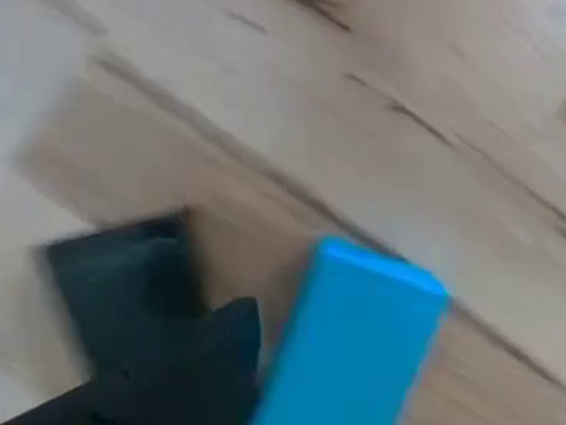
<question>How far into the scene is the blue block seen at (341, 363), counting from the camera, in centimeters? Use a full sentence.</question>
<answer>The blue block seen at (341, 363) has a depth from the camera of 13 cm.</answer>
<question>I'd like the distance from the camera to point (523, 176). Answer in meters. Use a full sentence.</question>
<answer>Along the camera's viewing axis, point (523, 176) is 0.13 m out.</answer>
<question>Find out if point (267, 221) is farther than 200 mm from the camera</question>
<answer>No.</answer>
